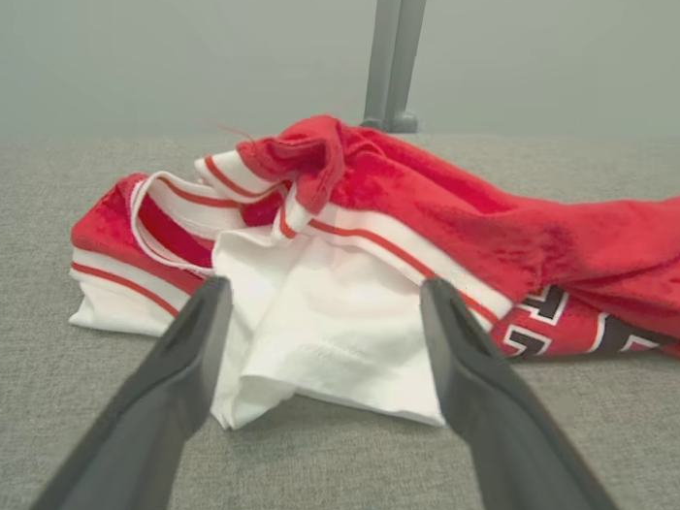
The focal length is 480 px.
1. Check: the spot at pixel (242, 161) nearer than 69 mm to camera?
No
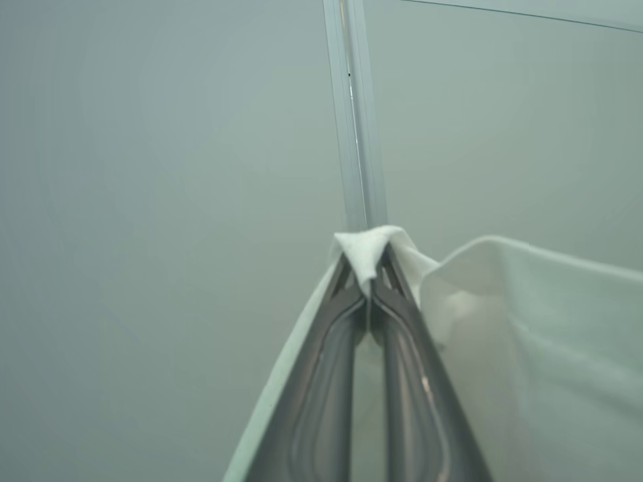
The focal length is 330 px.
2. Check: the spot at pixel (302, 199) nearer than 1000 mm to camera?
Yes
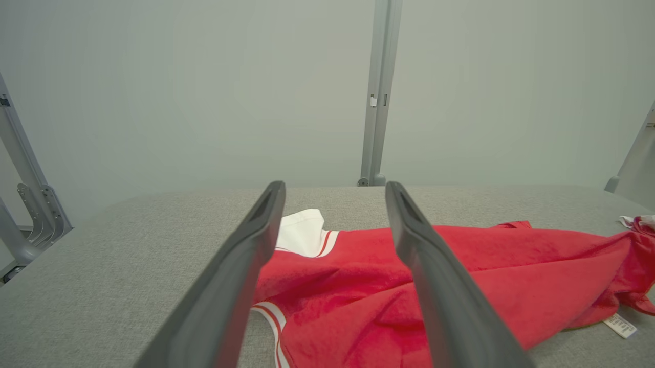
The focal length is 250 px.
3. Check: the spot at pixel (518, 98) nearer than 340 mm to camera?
No
